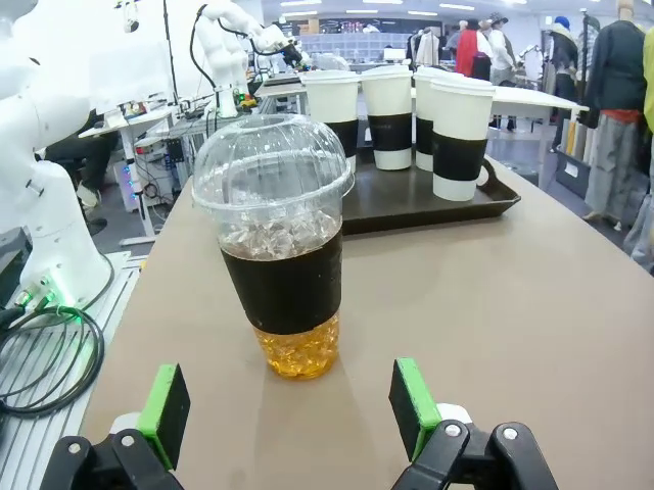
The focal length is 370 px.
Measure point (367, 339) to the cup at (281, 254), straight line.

About 13.6 centimetres.

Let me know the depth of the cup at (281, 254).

About 19.0 centimetres.

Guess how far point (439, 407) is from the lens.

About 11.6 centimetres.

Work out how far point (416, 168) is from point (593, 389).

About 47.3 centimetres.

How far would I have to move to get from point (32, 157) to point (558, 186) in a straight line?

About 352.9 centimetres.

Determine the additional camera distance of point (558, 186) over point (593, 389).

About 262.5 centimetres.

